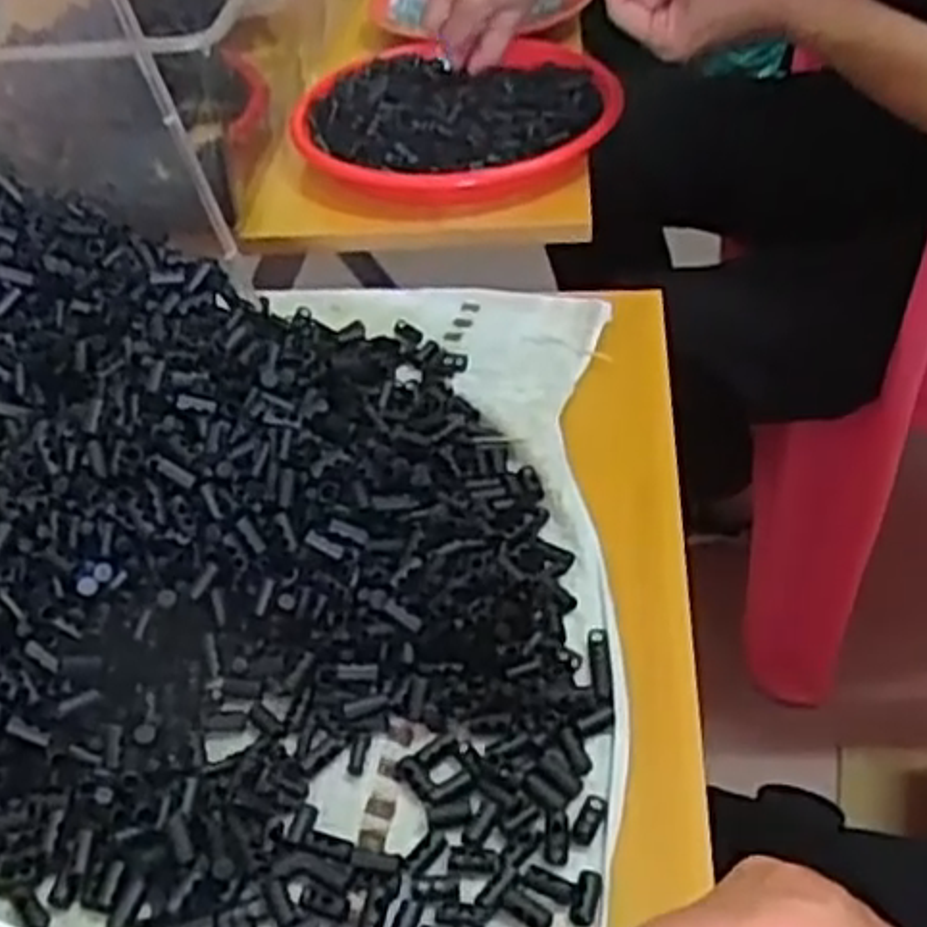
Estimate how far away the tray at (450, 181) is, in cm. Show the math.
Edges: (288, 126), (622, 113)
True size ~ 24.8 cm
Apparent size = sqrt((622 - 288)**2 + (126 - 113)**2) = 334 px
Focal length ~ 1170 px
Distance = focal length * true size / apparent size = 1170 * 24.8 / 334 = 86.9 cm
